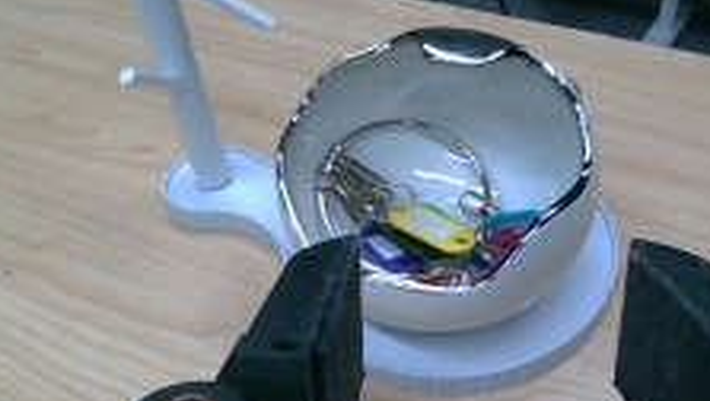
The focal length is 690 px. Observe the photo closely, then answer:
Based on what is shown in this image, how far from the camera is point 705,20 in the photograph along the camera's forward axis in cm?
168.8

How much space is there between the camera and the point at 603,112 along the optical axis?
43.6 cm

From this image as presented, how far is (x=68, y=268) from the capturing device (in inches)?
15.36

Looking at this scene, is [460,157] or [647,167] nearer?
[460,157]

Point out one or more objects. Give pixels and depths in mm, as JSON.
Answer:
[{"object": "white stand", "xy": [157, 17], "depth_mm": 338}]

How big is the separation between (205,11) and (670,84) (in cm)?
36.5

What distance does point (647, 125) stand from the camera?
422 millimetres

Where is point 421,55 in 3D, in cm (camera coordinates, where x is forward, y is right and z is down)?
(30.8, 3.0, -6.3)

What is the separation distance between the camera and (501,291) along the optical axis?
255mm

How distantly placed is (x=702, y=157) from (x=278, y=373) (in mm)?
388

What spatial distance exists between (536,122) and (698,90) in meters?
0.196

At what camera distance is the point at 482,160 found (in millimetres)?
353

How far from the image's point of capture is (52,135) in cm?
48.5

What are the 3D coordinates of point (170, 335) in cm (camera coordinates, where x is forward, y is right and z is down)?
(34.6, -9.0, 6.7)

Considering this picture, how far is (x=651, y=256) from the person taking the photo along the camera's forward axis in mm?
95

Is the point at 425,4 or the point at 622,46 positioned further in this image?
the point at 425,4
